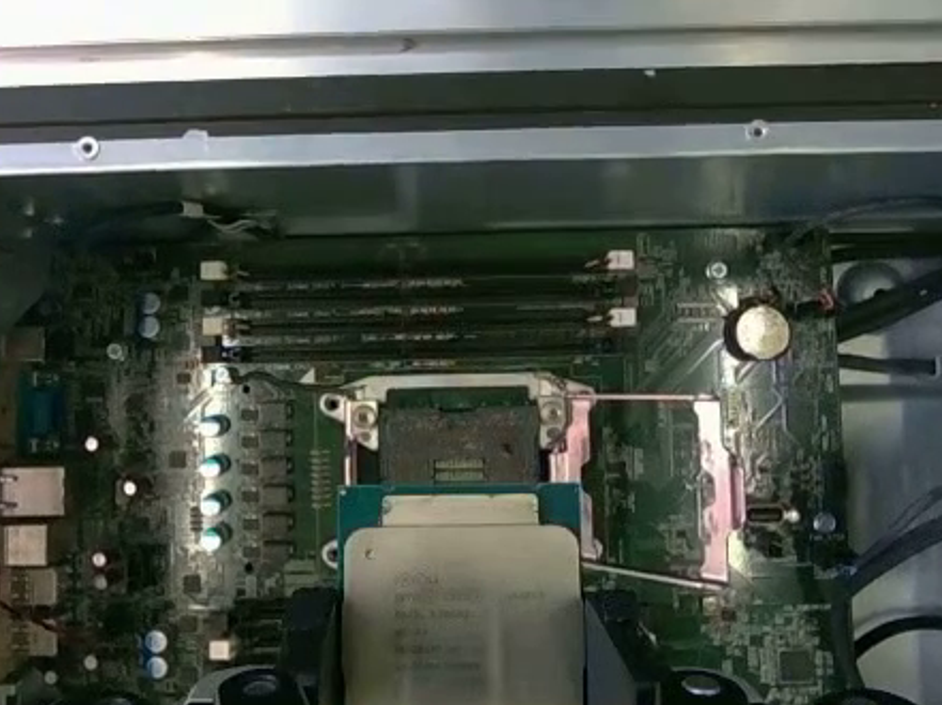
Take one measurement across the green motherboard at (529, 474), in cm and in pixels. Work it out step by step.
Physical size ≈ 28.2 cm
Endpoints: (65, 474), (842, 474)
Apparent size = 842 − 65 = 777 px
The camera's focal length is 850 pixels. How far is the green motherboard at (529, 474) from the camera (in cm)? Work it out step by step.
Depth = focal length × physical size ÷ apparent size = 850 × 28.2 ÷ 777 = 30.8 cm
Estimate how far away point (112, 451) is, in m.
0.319
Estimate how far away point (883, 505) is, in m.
0.325
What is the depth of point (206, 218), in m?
0.296
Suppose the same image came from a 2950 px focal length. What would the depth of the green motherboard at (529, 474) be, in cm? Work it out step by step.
Depth = focal length × physical size ÷ apparent size = 2950 × 28.2 ÷ 777 = 107.1 cm
